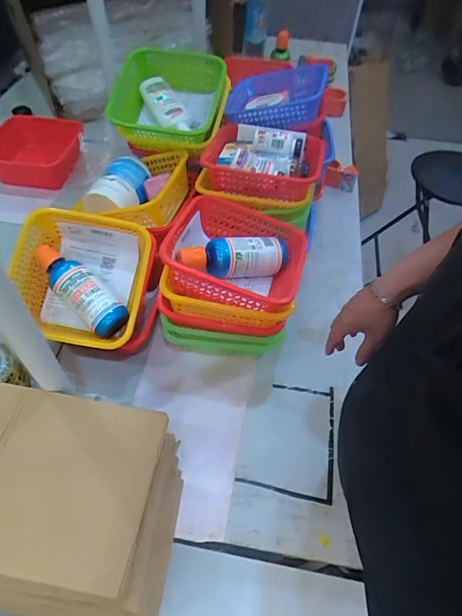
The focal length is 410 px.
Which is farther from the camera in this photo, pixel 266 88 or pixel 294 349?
pixel 266 88

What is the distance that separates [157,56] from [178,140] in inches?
9.86

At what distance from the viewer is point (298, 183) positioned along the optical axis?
0.737 m

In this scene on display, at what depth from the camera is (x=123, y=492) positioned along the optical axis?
0.485 meters

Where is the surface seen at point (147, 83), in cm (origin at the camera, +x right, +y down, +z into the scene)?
(-19.1, -51.1, 92.3)

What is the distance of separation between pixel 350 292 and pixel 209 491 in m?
0.521

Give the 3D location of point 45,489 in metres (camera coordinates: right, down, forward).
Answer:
(-0.216, 0.211, 0.471)

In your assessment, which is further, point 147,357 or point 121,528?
point 147,357

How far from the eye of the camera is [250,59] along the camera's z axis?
5.425 feet

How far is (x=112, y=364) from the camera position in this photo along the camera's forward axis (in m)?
0.786

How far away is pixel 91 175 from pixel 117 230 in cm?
54.0

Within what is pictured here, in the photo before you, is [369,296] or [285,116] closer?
[369,296]

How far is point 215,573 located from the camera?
1.922 ft

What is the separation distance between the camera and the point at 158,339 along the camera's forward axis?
0.793m

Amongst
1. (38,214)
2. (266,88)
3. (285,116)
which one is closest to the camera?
(38,214)

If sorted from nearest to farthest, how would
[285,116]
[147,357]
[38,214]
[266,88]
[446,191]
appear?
[38,214] → [147,357] → [285,116] → [266,88] → [446,191]

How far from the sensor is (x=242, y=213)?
0.778 metres

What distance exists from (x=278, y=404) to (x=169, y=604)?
343 millimetres

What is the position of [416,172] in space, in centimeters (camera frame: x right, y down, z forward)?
(72.6, -53.0, 158.2)

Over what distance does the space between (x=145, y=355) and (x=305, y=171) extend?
1.573ft

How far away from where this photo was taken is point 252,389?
75.7cm

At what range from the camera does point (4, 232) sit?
1.060m

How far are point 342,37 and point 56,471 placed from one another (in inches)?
98.38
